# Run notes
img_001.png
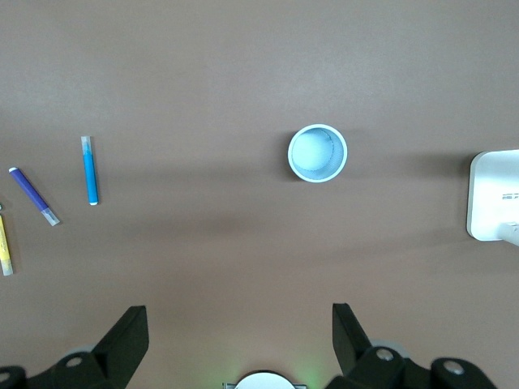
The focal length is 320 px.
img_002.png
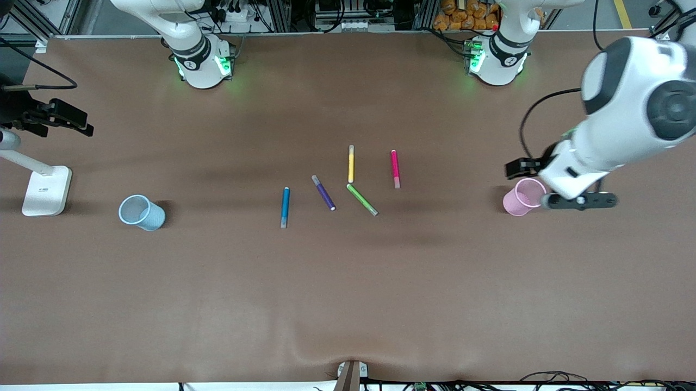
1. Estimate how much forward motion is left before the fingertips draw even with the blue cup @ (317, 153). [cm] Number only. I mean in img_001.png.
42.0
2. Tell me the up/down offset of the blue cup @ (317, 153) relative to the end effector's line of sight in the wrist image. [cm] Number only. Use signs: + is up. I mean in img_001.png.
8.9
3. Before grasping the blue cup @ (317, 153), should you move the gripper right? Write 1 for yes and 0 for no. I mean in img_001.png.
1
